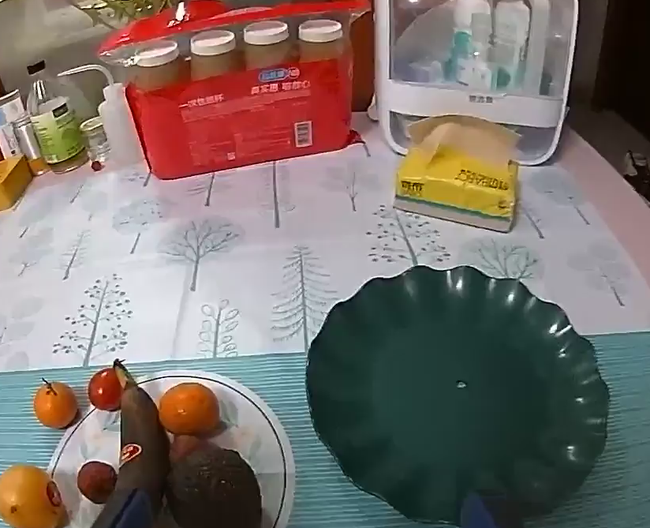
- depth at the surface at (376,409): 350 mm.
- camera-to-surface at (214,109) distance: 578 mm.
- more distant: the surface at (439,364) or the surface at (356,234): The surface at (356,234).
